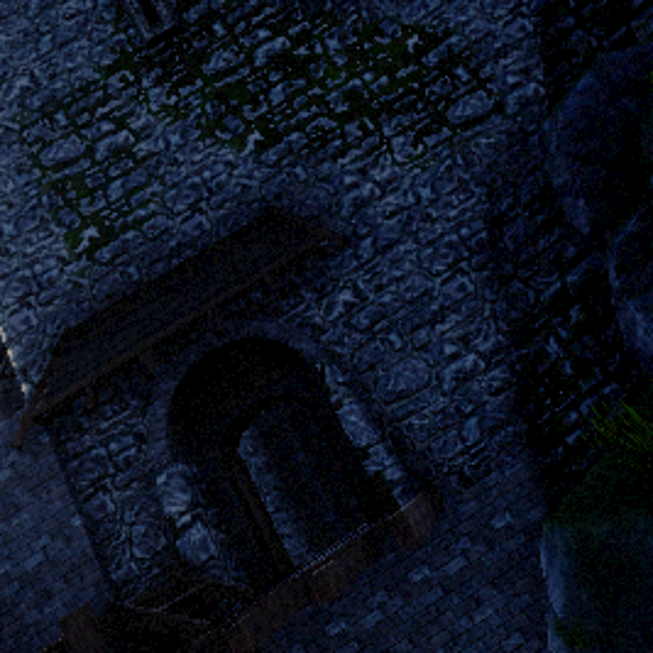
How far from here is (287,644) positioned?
13.5 metres

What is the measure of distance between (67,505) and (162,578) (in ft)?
6.71

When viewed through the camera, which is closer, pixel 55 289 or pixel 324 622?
pixel 324 622

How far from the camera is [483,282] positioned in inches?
523

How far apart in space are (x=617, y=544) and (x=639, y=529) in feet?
0.97

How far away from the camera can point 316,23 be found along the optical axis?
1451 centimetres

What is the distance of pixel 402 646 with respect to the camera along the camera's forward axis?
1305cm

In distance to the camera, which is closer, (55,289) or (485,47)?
(485,47)

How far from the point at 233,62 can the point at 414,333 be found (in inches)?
249

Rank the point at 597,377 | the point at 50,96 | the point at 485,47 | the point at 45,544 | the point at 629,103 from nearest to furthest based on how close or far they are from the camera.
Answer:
the point at 629,103 < the point at 597,377 < the point at 485,47 < the point at 45,544 < the point at 50,96

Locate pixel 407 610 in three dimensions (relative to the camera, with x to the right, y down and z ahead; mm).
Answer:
(1336, 4183, 13083)

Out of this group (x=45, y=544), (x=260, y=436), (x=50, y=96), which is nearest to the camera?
(x=45, y=544)

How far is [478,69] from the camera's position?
13623mm

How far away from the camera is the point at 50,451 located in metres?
14.8

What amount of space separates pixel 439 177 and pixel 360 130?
1.73 m

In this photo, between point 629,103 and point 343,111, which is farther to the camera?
point 343,111

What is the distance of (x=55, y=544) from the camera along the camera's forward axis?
48.0 ft

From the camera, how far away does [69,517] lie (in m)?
14.6

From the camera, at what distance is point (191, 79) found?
592 inches

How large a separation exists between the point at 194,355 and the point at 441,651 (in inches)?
240

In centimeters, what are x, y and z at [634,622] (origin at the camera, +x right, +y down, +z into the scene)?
(300, 277, 795)

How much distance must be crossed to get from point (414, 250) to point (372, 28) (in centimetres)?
443

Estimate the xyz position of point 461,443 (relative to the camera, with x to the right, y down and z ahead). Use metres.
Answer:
(2.24, 1.80, 13.18)
